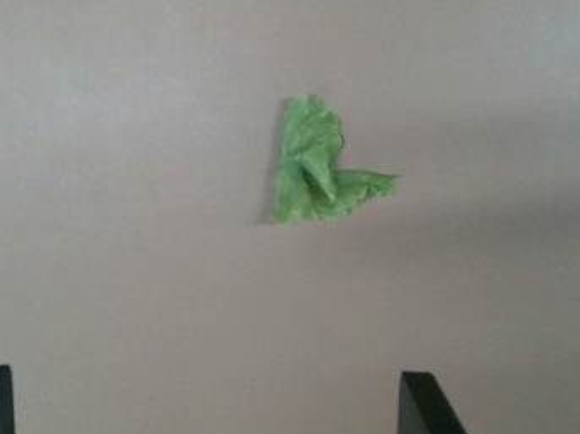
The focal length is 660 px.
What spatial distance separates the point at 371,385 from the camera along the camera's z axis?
593 mm

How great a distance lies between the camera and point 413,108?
0.558m

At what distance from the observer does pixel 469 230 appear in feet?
1.879

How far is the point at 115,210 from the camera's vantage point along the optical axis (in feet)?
1.878

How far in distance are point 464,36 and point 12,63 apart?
39.1cm

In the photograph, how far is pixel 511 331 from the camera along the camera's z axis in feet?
1.920

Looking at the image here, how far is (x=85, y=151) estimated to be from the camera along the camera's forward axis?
56.5 cm

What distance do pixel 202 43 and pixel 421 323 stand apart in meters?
0.308

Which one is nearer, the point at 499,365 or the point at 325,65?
the point at 325,65

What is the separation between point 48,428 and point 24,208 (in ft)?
0.665

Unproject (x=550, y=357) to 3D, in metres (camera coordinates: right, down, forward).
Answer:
(0.222, 0.119, 0.588)

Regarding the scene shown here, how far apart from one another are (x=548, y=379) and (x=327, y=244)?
0.223 metres

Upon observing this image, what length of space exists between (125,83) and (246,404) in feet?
0.993

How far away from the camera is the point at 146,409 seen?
59.9 cm

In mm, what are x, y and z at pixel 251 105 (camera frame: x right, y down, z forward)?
(-34, -97, 558)

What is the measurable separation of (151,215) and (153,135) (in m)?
0.070

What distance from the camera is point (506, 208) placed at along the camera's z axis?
22.42 inches

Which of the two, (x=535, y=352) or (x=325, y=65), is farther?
(x=535, y=352)

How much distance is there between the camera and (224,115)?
0.559m

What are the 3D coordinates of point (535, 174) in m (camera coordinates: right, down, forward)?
(0.206, -0.037, 0.565)
